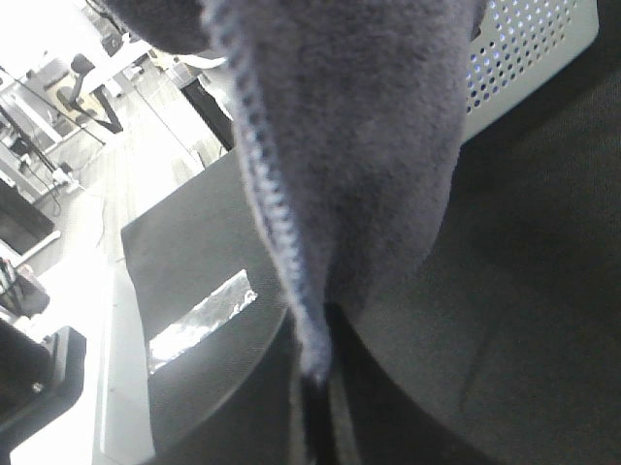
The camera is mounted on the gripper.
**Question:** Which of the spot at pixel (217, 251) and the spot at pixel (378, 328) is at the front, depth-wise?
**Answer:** Going with the spot at pixel (378, 328).

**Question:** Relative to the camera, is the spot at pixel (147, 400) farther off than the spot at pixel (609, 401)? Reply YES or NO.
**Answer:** YES.

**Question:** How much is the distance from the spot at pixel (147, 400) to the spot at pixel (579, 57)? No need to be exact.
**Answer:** About 52 centimetres.

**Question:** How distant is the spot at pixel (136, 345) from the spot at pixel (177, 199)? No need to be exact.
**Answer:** Looks like 27 centimetres.

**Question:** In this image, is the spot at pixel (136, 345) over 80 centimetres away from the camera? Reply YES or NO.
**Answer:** NO.

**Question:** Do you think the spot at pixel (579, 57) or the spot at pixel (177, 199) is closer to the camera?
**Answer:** Closer: the spot at pixel (579, 57)

